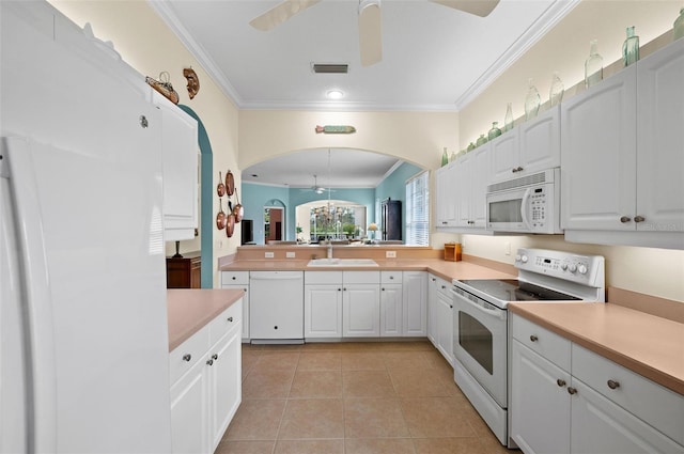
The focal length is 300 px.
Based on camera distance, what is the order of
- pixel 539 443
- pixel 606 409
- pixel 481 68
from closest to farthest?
pixel 606 409, pixel 539 443, pixel 481 68

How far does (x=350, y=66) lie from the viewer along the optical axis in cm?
279

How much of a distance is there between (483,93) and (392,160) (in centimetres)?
341

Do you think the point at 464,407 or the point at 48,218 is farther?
the point at 464,407

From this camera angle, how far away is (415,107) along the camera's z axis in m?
3.66

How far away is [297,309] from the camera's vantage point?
130 inches

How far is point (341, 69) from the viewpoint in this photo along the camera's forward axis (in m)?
2.84

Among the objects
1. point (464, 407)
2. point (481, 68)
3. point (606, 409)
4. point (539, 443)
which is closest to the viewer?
point (606, 409)

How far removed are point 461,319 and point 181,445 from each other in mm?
1968

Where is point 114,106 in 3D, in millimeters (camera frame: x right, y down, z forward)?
(-552, -294, 734)

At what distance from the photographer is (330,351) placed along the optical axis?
316cm

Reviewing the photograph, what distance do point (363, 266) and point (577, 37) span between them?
8.29ft

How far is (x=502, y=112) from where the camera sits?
2.81m

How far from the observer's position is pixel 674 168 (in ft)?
3.79

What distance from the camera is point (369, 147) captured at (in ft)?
12.1

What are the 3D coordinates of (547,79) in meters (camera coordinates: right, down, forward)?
(1.53, -1.09, 2.24)

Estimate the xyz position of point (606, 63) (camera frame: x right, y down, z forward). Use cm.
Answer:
(155, -96, 177)

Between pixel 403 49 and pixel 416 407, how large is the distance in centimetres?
283

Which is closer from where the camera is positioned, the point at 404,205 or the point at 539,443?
the point at 539,443

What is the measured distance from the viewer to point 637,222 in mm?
1294

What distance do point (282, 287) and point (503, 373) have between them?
2.20 meters

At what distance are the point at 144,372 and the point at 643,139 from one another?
201cm

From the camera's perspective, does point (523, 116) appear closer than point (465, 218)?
Yes
